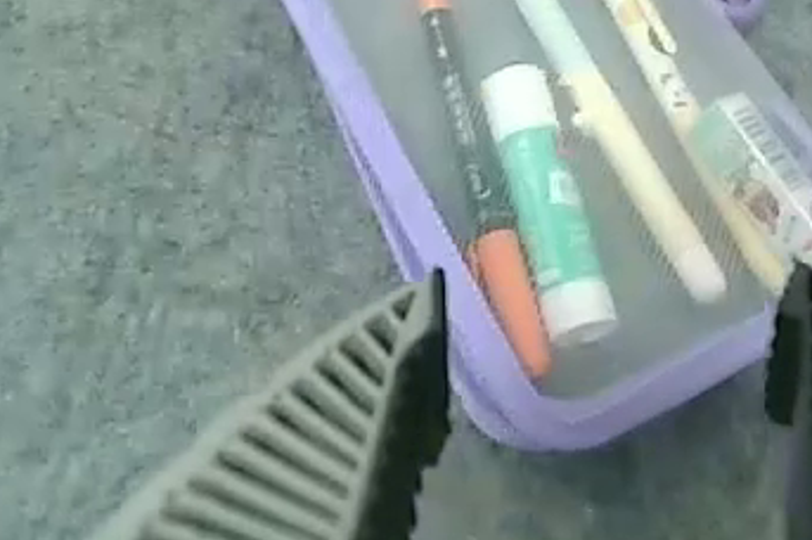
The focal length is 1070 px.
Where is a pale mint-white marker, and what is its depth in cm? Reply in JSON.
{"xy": [576, 301], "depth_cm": 29.9}
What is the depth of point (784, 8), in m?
0.379
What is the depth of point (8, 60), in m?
0.305
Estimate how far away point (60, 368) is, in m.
0.265
